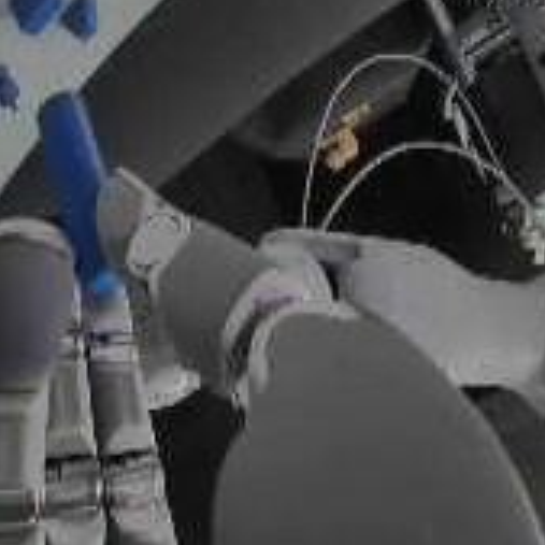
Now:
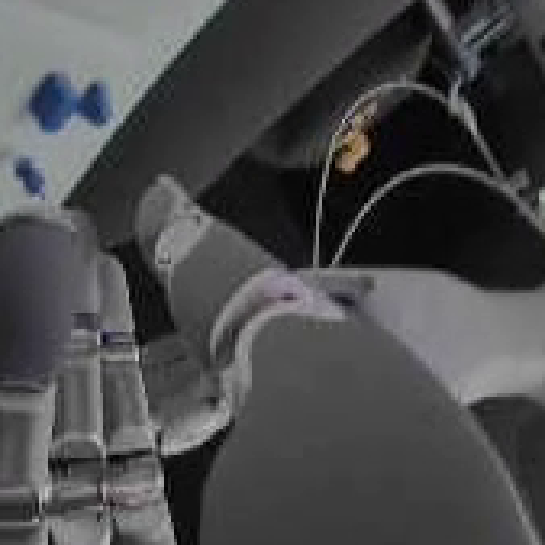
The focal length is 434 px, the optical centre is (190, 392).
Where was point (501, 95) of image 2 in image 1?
[496, 107]
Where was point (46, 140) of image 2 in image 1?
[25, 42]
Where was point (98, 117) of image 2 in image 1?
[83, 31]
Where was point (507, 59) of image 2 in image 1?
[504, 73]
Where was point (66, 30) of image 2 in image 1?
out of view
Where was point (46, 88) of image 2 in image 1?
out of view
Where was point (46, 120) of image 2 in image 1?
[26, 20]
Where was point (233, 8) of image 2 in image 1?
out of view
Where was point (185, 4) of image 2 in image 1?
out of view
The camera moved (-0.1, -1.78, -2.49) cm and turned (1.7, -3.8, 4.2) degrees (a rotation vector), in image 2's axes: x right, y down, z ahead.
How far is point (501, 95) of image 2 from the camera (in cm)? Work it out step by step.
Match in image 1: (496, 107)
Lens distortion: too large to triangulate
Depth ≈ 88.6 cm
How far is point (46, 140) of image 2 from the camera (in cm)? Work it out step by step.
Match in image 1: (25, 42)
Lens distortion: too large to triangulate
Depth ≈ 25.8 cm
